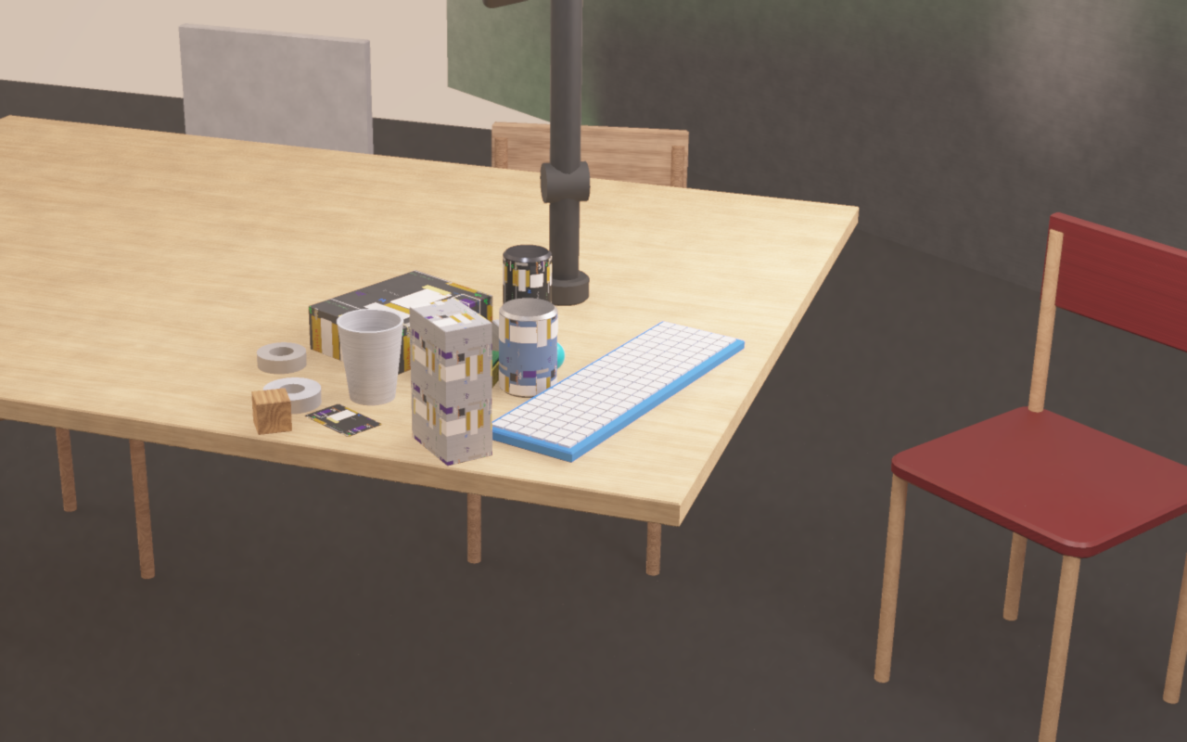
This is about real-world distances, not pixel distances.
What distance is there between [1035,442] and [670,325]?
3.721ft

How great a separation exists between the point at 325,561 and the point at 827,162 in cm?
280.4

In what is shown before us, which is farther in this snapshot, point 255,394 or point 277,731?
point 277,731

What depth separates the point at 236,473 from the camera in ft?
13.832

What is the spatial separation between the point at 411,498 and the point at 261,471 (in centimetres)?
38.1

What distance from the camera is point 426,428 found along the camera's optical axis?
84.06 inches

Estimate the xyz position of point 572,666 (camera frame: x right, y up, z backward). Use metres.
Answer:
(-0.040, -0.565, -3.470)

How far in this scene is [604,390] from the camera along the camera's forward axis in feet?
7.464

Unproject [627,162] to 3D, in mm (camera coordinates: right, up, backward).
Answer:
(72, 445, -3877)

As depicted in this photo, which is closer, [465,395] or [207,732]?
[465,395]

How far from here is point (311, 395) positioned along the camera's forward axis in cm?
223.9

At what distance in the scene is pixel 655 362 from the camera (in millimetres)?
2366

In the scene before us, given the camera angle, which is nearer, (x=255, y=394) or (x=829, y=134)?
(x=255, y=394)

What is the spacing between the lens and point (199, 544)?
3891mm

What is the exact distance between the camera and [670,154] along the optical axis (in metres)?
3.860

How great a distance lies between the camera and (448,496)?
4126 millimetres

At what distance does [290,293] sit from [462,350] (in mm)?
642
